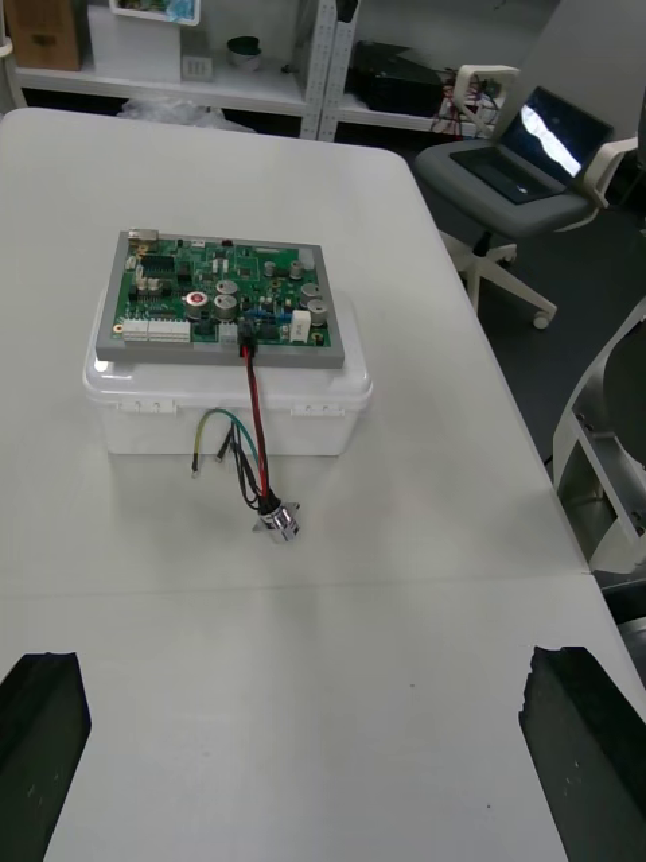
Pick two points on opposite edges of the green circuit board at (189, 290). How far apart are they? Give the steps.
Physical span ≈ 16.7 cm
Opposite edges: (120, 288), (316, 294)
Span in the image = √((316 − 120)² + (294 − 288)²) = 196 px
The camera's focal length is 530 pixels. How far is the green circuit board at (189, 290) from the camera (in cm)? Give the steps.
Distance from the camera = focal length × physical span ÷ span in the image = 530 × 16.7 ÷ 196 = 45.2 cm
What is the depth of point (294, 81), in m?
2.598
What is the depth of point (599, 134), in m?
1.530
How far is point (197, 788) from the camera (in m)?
0.361
